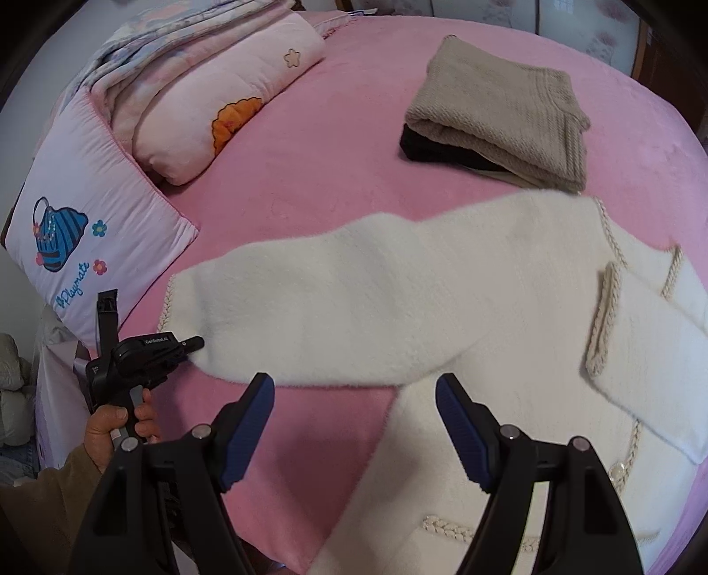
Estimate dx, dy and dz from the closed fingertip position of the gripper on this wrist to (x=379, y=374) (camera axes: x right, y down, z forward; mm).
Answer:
(21, 28, 112)

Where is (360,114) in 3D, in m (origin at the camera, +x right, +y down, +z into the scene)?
(0.010, -0.346, 0.406)

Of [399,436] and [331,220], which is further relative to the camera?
[331,220]

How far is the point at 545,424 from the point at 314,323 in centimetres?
25.4

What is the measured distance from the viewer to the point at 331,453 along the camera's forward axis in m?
0.235

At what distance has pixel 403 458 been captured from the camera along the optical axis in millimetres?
211

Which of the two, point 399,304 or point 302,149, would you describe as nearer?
point 399,304

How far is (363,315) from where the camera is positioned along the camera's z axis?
263 mm

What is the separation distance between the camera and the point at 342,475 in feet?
0.737

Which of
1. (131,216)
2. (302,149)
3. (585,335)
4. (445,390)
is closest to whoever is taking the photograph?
(445,390)

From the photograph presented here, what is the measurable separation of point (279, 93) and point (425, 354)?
709mm

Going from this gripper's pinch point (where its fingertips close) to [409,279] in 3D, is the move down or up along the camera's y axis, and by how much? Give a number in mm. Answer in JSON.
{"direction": "up", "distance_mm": 60}

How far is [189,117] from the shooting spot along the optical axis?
0.358 metres

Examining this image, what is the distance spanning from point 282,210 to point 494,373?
1.086ft

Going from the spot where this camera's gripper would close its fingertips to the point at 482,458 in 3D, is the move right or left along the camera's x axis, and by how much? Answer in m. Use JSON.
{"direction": "right", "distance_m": 0.039}

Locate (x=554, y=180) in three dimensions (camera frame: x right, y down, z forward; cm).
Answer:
(25.1, -15.5, 24.5)

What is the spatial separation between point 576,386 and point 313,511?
29.2 cm

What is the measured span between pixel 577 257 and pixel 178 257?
58.1 centimetres

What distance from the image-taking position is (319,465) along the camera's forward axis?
233mm

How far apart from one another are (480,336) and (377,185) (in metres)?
0.231

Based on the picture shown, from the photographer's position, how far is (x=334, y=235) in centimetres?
30.2

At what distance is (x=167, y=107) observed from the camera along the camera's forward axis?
312mm

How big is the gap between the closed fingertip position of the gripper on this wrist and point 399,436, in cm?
12.9

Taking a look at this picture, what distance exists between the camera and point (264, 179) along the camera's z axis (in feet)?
1.296

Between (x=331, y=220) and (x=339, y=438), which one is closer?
(x=339, y=438)

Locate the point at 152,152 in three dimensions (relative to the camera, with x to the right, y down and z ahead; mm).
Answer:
(-380, -285, 341)

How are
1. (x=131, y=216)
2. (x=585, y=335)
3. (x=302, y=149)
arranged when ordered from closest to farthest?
1. (x=585, y=335)
2. (x=131, y=216)
3. (x=302, y=149)
